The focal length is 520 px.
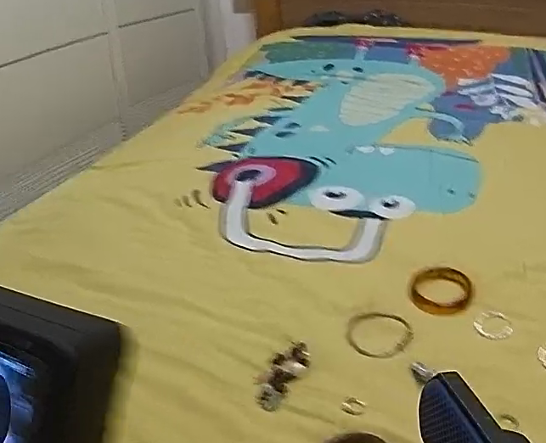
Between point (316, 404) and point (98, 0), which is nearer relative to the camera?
point (316, 404)

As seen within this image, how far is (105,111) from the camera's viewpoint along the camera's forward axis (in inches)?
64.29

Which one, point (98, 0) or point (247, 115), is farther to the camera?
point (98, 0)

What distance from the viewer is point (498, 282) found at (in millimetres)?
592

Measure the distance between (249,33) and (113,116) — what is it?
801 millimetres

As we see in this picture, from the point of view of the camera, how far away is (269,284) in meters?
0.642

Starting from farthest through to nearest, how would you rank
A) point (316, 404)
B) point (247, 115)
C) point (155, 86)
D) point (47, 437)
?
1. point (155, 86)
2. point (247, 115)
3. point (316, 404)
4. point (47, 437)

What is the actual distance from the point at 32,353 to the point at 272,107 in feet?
3.972

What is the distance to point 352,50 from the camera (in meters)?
1.583

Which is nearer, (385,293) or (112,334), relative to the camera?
(112,334)

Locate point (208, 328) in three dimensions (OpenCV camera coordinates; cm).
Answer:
(-7.1, 12.0, 57.7)

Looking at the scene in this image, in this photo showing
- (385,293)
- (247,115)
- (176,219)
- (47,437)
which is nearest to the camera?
(47,437)

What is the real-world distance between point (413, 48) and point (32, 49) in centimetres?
113.0

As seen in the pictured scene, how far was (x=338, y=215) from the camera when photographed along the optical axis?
30.12 inches

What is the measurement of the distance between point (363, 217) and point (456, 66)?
918 mm

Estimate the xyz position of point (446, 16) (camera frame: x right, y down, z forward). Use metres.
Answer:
(0.653, -0.749, 1.758)

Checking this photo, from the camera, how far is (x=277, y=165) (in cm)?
95.3

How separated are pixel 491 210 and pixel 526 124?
0.469 m

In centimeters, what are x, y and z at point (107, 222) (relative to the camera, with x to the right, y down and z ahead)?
(-27.7, 0.2, 84.8)

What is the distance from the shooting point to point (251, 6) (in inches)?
82.49

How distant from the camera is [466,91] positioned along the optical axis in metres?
1.333

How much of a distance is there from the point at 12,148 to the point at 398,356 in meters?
1.174

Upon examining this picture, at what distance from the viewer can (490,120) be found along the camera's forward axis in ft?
3.660
